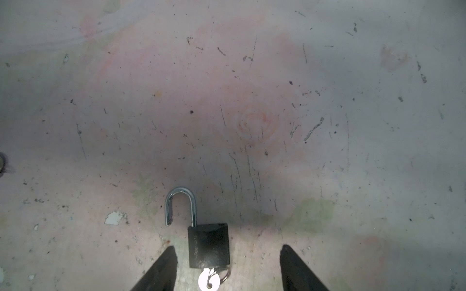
Q: Tell me whether the white-headed key seen at column 208, row 281 is above or below the gripper axis in the wrist view, and how far.
A: I'd say 5.6 centimetres down.
Q: What is the depth gap between the gripper fingertips and the white-headed key seen at column 208, row 281, along the approach direction only?
A: 1.6 centimetres ahead.
Q: Along the approach vector, what's the offset from the TCP to the black padlock seen at column 208, row 246?
A: 2.4 centimetres from the fingertips.
Q: side-to-side offset of the white-headed key seen at column 208, row 281 from fingertips
A: Probably 1.3 centimetres to the left.
Q: The black padlock seen at column 208, row 246 is on the left or the right of the end effector?
A: I'm going with left.
